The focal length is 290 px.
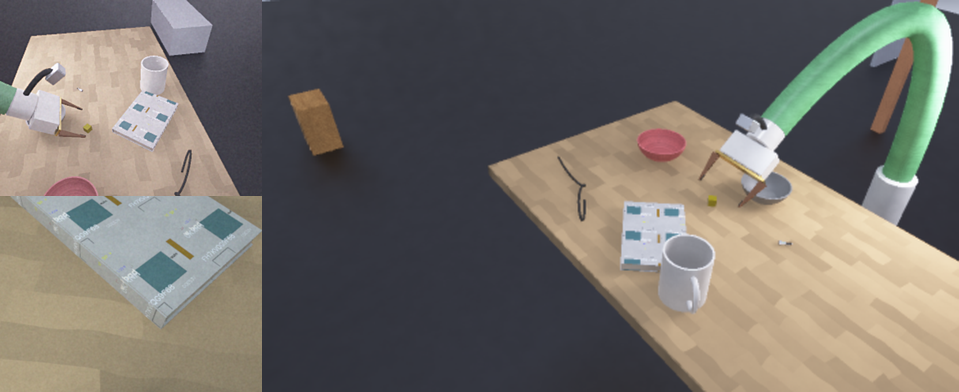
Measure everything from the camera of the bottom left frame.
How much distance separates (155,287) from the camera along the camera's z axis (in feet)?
0.692

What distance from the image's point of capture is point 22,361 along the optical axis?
0.611ft

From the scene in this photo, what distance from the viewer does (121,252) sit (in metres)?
0.226

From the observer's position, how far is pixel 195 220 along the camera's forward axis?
25.7cm

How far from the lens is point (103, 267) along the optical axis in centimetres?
22.1

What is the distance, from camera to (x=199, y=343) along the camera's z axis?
210 millimetres

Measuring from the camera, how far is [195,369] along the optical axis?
199 millimetres

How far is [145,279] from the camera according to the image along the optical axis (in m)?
0.214
